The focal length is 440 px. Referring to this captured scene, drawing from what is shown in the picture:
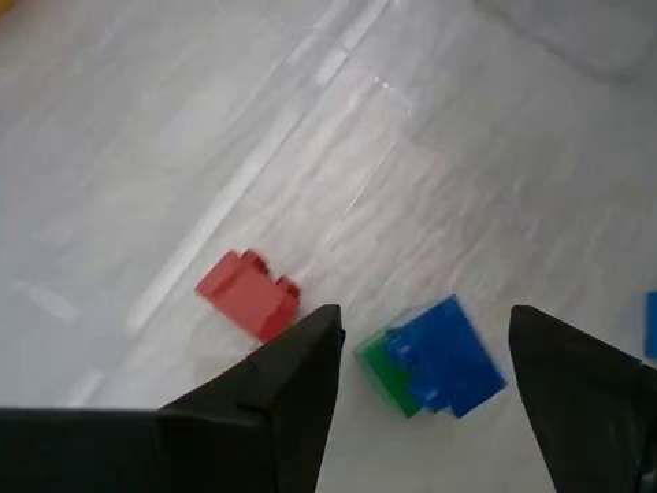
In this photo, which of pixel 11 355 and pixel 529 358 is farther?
pixel 11 355

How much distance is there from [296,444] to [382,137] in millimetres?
167

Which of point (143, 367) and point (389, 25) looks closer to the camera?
point (143, 367)

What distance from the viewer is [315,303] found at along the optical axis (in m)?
0.20

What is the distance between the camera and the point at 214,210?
20.1cm

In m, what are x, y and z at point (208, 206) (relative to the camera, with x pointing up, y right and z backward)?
(0.018, -0.052, -0.201)

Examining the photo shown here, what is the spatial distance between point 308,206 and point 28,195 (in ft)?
0.38

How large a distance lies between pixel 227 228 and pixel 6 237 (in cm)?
8.8

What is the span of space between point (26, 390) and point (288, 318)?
0.354 feet

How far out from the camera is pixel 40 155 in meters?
0.20

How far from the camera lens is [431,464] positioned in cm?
18.5

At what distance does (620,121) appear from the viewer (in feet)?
0.73

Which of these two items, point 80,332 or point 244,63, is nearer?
point 80,332

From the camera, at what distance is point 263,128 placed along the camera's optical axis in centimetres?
21.0

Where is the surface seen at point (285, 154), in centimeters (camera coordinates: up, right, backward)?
(4.3, -1.9, -20.8)

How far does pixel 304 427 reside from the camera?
3.00 inches

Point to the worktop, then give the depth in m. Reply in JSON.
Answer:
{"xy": [505, 192], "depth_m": 0.211}

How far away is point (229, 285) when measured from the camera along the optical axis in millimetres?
163
